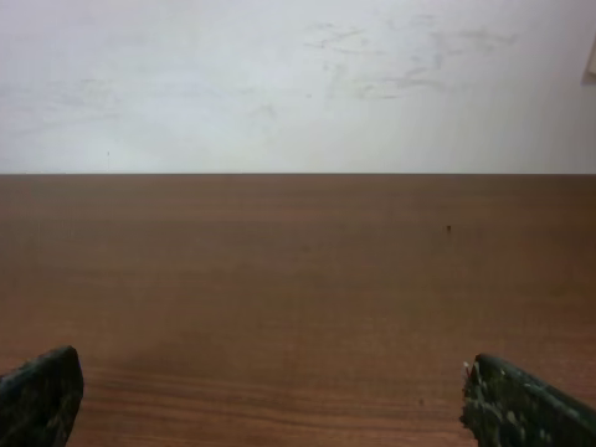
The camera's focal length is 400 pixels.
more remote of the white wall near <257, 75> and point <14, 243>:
white wall near <257, 75>
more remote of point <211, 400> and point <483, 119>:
point <483, 119>
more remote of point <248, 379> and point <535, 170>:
point <535, 170>
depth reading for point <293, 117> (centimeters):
59.2
